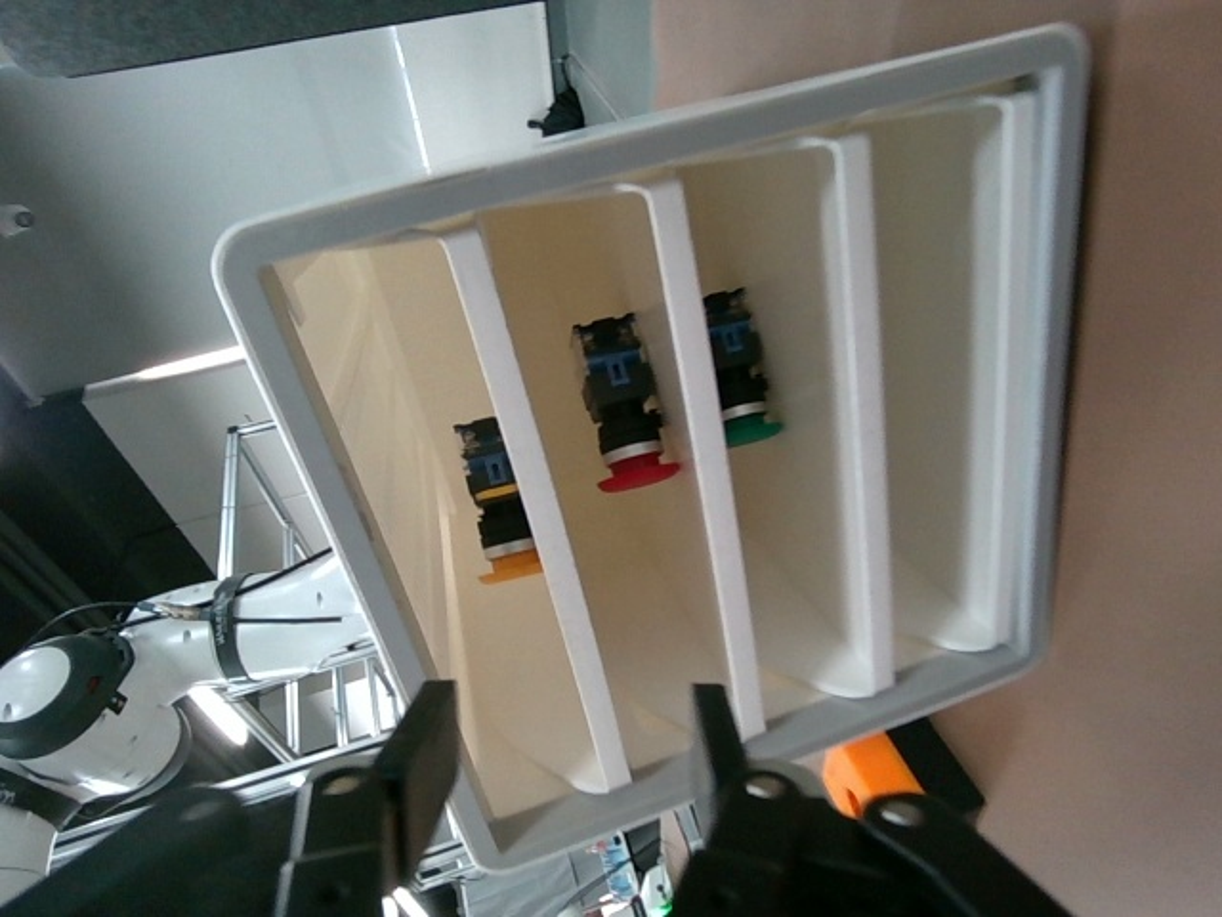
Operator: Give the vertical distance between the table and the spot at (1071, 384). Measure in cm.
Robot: 0.0
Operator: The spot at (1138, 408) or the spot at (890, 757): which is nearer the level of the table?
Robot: spot at (1138, 408)
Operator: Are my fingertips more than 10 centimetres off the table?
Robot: Yep
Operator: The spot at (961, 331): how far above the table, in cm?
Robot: 2.5
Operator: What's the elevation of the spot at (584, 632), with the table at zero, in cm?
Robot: 21.9
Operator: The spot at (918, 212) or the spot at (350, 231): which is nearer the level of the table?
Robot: spot at (918, 212)
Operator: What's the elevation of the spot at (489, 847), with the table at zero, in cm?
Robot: 28.1
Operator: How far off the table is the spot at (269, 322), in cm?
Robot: 28.9
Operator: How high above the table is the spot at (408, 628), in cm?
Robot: 28.2
